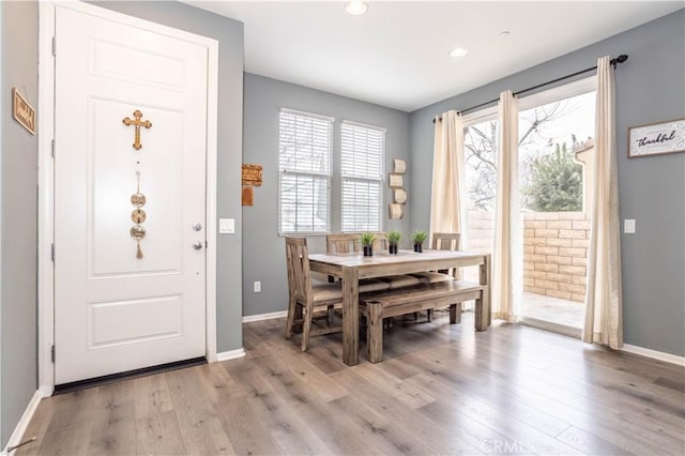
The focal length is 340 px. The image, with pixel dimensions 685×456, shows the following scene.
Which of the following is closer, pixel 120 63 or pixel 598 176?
pixel 120 63

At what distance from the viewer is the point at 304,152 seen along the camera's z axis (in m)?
4.22

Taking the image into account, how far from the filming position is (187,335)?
2.58m

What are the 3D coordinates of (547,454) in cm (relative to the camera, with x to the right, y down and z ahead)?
(96, 106, 158)

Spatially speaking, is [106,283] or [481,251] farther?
[481,251]

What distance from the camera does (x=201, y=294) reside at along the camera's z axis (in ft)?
8.65

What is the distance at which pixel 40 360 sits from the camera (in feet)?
6.90

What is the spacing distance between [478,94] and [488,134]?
1.65 ft

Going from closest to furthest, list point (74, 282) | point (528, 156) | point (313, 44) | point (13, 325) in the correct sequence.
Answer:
1. point (13, 325)
2. point (74, 282)
3. point (313, 44)
4. point (528, 156)

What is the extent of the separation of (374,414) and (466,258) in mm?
1973

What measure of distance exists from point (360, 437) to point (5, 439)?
1.65 meters

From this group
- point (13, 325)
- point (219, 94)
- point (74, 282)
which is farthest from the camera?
point (219, 94)

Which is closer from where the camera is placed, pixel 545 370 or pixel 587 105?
pixel 545 370

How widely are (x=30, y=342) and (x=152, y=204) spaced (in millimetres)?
1057

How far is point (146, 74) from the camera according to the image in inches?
95.3

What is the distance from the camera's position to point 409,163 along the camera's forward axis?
520 centimetres

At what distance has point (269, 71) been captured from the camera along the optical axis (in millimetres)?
3785

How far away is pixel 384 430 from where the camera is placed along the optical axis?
1.76 meters

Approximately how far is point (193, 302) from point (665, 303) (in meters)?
3.76

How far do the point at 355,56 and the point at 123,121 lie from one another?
221 centimetres

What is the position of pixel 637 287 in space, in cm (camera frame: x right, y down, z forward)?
(251, 51, 288)

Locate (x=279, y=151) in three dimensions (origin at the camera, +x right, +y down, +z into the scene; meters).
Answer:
(-0.75, -0.91, 4.04)

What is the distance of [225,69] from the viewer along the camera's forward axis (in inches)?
107
